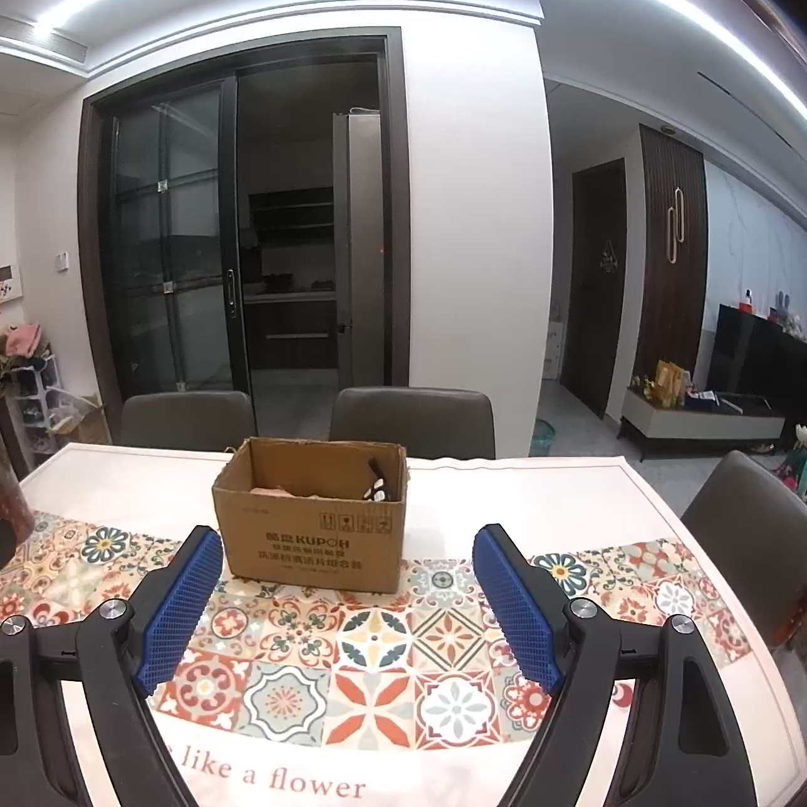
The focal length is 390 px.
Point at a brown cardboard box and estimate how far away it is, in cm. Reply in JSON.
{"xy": [335, 539], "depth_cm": 43.7}
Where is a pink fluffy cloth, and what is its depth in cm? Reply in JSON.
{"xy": [22, 341], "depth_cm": 144.1}
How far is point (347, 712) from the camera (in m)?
0.318
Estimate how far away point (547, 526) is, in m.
0.569
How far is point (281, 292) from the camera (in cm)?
341.1
